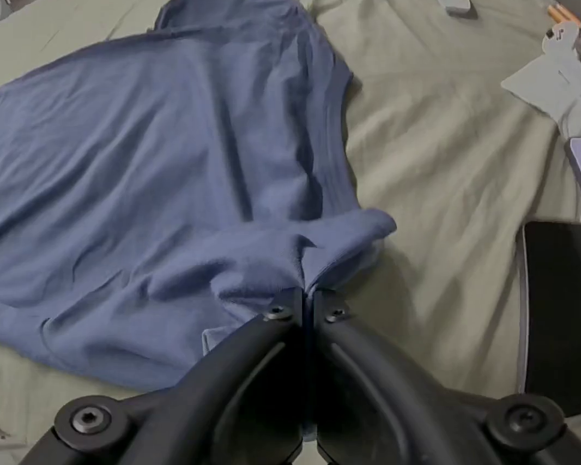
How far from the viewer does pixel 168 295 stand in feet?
0.71

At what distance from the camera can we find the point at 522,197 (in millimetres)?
215

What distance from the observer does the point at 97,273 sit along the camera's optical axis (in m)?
0.23

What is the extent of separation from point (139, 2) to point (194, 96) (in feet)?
1.23

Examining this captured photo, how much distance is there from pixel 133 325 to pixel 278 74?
27.1 centimetres

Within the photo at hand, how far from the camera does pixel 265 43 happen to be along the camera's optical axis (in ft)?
1.03

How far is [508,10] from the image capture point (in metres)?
0.32

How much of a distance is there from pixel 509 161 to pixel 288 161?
0.665ft

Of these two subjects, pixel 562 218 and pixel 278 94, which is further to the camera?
pixel 278 94

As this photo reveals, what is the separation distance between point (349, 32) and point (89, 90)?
0.36 m

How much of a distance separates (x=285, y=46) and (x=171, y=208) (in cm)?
22.2

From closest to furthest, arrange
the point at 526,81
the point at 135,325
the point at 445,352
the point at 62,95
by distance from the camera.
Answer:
the point at 445,352
the point at 135,325
the point at 526,81
the point at 62,95

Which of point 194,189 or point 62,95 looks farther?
point 62,95

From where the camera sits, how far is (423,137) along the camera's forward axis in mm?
251

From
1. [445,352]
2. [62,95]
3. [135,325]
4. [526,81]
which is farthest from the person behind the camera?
[62,95]

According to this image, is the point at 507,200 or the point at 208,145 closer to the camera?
the point at 507,200

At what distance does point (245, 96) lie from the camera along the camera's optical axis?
0.29m

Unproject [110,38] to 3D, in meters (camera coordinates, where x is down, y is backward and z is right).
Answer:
(-0.305, -0.393, -0.314)

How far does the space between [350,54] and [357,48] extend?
1.4 cm

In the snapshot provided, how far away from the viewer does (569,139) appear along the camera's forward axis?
0.729ft

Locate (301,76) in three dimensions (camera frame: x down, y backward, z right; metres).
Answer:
(-0.155, -0.283, 0.010)

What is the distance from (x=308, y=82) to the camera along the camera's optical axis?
0.28 metres

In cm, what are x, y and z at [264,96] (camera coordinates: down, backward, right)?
(-13.6, -29.0, -2.8)
